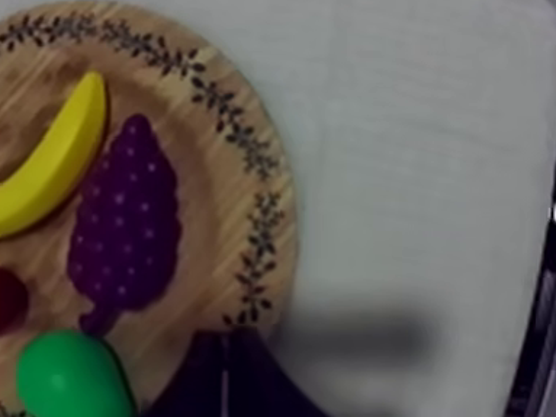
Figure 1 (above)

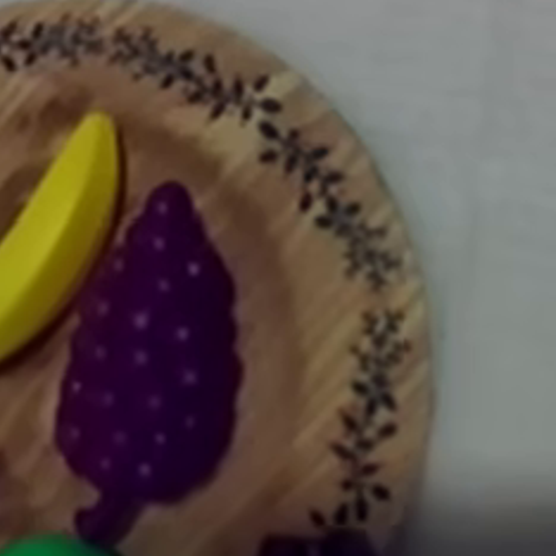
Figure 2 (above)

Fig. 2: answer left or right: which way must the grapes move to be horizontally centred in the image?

right

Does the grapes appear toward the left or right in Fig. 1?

left

